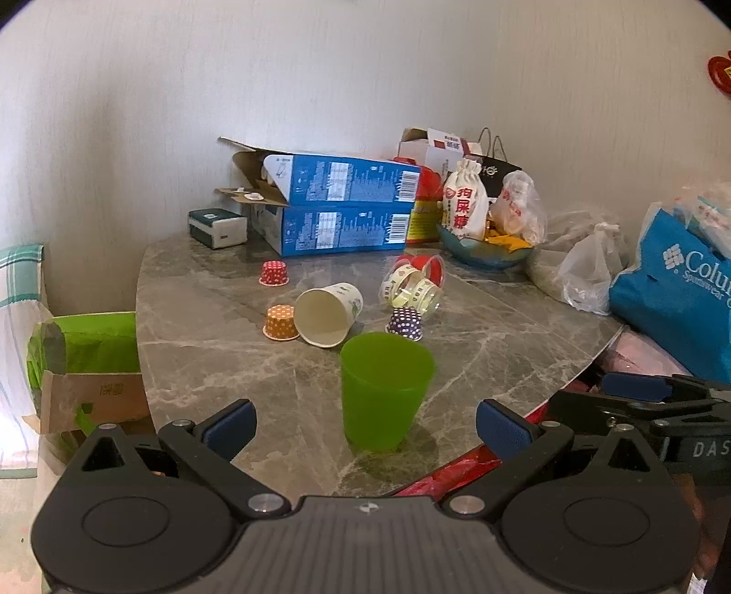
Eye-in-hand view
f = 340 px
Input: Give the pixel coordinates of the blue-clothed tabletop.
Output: I don't see the blue-clothed tabletop anywhere in the frame.
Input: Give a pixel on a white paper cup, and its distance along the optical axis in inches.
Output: <329, 313>, 15 inches
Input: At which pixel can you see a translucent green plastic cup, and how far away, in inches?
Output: <386, 391>, 9 inches
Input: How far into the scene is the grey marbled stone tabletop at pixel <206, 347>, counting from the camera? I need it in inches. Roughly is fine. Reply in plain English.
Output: Somewhere near 15 inches.
